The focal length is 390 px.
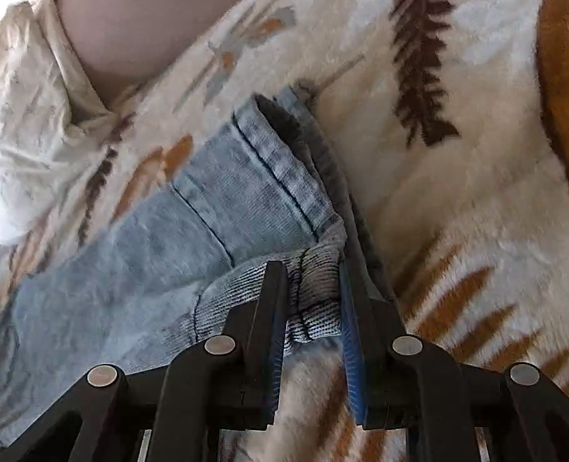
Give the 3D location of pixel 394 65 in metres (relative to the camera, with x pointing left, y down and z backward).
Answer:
(-0.059, -0.087, -0.186)

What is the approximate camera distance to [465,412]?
0.194 ft

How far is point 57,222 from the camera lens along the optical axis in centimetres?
44.2

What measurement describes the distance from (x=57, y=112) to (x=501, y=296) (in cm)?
54.8

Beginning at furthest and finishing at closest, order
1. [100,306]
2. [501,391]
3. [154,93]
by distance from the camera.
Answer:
[154,93], [100,306], [501,391]

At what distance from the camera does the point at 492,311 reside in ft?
0.360

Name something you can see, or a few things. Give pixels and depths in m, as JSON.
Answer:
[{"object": "leaf-patterned fleece blanket", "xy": [530, 256], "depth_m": 0.107}]

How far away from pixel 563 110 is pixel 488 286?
2.87 inches

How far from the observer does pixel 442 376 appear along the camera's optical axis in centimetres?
6.9

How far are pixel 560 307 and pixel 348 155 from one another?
118mm

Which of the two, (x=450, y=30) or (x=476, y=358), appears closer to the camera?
(x=476, y=358)

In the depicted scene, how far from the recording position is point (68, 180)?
490 mm

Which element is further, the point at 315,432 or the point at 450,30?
the point at 450,30

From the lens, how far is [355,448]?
0.400 ft

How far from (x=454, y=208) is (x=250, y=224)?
86 millimetres

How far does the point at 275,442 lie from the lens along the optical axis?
5.52 inches

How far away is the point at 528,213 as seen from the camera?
11.2 cm

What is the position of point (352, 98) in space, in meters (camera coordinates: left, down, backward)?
(-0.036, -0.071, -0.196)
